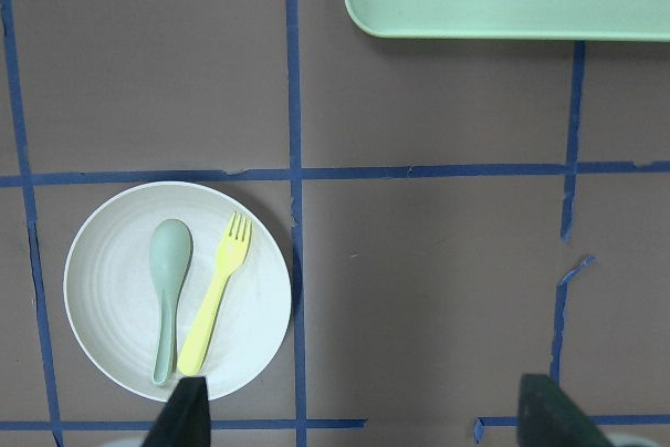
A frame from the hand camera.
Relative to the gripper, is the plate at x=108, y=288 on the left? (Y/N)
Y.
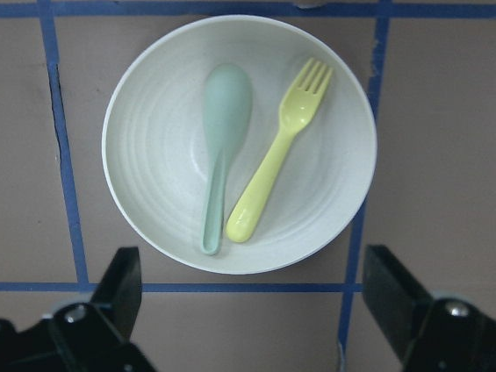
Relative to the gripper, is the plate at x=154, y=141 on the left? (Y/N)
Y.
